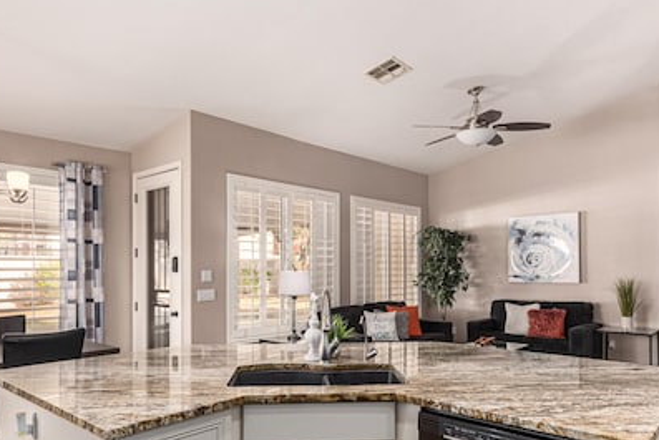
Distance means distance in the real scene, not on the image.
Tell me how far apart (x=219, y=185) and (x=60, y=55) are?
1723 mm

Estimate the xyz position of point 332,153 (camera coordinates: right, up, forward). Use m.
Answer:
(0.04, 0.79, 6.42)

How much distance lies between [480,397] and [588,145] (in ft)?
19.2

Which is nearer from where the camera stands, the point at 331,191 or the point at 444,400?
the point at 444,400

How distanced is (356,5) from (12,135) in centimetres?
337

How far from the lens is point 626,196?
21.2 ft

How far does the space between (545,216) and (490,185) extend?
35.4 inches

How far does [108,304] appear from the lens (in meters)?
5.32

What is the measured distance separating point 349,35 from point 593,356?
4.34m

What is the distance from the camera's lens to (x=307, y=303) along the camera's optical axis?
5.94 meters

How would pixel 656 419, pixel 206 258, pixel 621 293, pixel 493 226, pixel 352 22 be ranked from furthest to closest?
pixel 493 226 → pixel 621 293 → pixel 206 258 → pixel 352 22 → pixel 656 419

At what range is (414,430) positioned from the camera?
1.94 metres

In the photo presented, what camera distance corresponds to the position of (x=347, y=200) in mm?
6563

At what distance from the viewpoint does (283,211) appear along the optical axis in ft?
18.6

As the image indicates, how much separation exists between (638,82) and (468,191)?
2.44 meters

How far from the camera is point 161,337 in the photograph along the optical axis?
16.8 feet

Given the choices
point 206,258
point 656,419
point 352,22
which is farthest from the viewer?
point 206,258

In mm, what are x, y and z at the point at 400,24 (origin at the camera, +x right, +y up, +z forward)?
(536, 1458, 4056)

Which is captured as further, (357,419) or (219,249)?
(219,249)

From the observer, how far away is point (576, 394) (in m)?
1.91

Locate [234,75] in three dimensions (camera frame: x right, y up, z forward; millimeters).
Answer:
(-787, 1186, 4425)

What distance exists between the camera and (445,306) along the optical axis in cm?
718

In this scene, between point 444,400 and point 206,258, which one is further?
point 206,258
